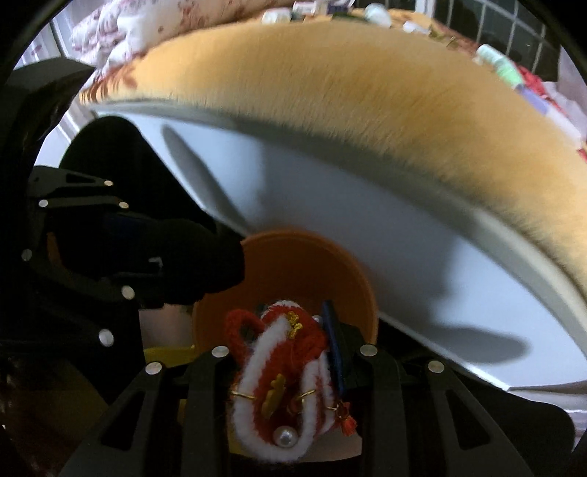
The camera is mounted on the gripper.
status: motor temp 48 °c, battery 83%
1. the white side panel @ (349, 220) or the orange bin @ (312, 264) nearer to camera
The closer one is the white side panel.
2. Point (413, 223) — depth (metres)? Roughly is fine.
It's roughly 0.16 m from the lens.
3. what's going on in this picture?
a black gripper is down beside a tan-topped surface with a red and white fuzzy item between its fingers, above a round orange-brown container.
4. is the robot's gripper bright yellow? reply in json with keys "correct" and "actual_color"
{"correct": false, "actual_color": "black"}
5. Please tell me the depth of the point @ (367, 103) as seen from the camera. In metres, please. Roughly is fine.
The camera is 0.09 m from the point @ (367, 103).
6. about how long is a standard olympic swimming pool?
50 metres
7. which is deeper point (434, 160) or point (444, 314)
I'd go with point (444, 314).
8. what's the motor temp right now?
48 °c
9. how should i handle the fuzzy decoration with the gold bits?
hold it gently around the middle so you don't crush the fuzzy parts or pull off the gold bits.
